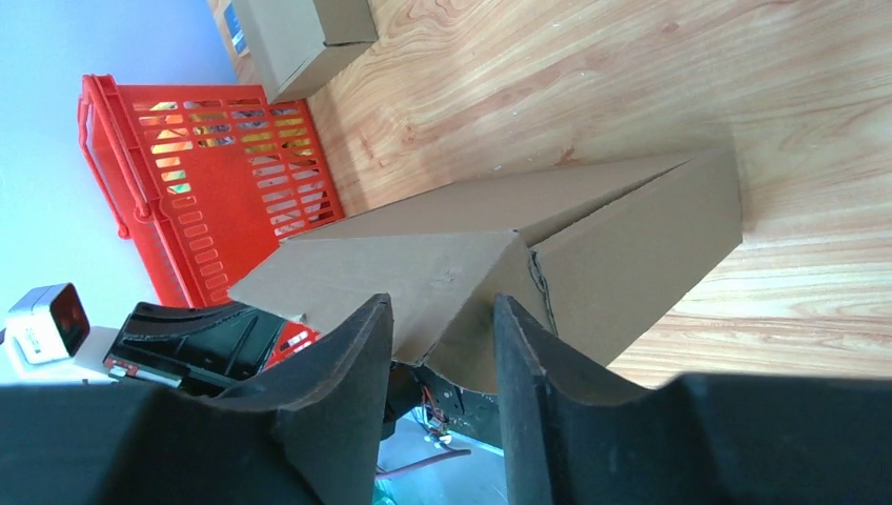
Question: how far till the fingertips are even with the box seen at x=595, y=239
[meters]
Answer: 0.038 m.

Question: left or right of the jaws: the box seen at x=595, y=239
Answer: Right.

